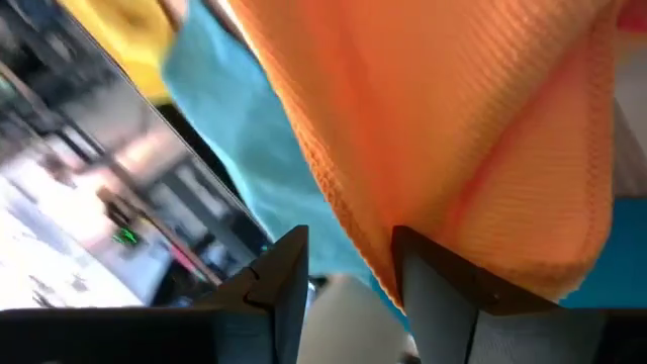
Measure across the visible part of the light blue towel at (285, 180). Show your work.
True size ≈ 25.2 cm
Opposite edges: (180, 30), (351, 274)
Size in the image = √((351 − 180)² + (274 − 30)²) = 298 px
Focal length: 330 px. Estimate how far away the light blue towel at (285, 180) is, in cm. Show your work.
Depth = focal length × true size / size in the image = 330 × 25.2 / 298 = 27.9 cm
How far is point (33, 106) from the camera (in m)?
2.970
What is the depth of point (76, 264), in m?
3.128
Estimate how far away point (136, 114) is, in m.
3.207
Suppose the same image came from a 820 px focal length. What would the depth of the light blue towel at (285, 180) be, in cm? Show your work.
Depth = focal length × true size / size in the image = 820 × 25.2 / 298 = 69.3 cm
